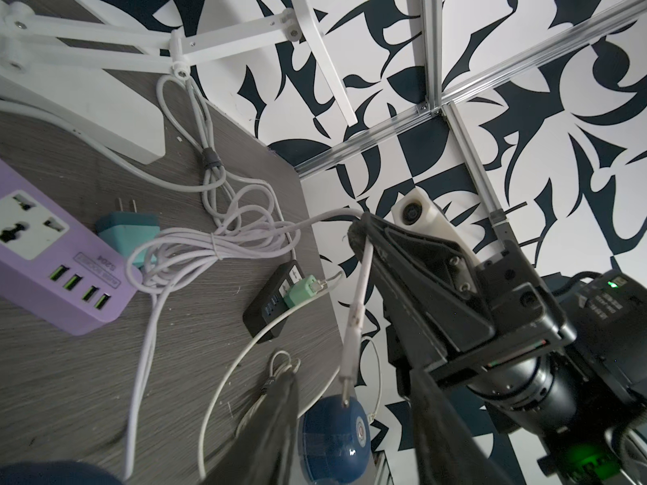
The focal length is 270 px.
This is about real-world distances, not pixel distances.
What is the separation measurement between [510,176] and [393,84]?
1.105 ft

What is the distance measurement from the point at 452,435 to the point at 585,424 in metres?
0.182

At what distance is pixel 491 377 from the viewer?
140 millimetres

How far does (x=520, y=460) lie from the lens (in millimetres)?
556

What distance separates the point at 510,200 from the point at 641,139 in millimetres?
274

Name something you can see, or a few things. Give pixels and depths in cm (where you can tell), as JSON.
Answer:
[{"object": "black strip", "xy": [277, 298], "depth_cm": 42.8}, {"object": "white charging cable", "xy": [358, 294]}, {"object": "teal adapter", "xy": [130, 227], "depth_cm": 25.6}]

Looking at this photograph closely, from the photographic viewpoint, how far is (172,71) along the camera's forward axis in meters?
0.251

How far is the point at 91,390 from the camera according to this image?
221 mm

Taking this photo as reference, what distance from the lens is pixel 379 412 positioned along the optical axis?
68.6 centimetres

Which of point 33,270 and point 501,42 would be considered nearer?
point 33,270

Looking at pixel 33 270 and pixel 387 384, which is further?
pixel 387 384

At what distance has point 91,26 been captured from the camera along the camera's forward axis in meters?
0.239

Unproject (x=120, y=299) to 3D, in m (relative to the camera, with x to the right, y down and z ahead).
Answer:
(-0.154, 0.040, 0.225)

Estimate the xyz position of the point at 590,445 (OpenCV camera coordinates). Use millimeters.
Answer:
(172, 123, 162)

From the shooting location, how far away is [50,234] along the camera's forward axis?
0.653 ft

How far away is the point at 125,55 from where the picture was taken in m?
0.237

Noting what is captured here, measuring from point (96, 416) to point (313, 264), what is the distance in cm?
50.1

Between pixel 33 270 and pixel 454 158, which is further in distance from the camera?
pixel 454 158
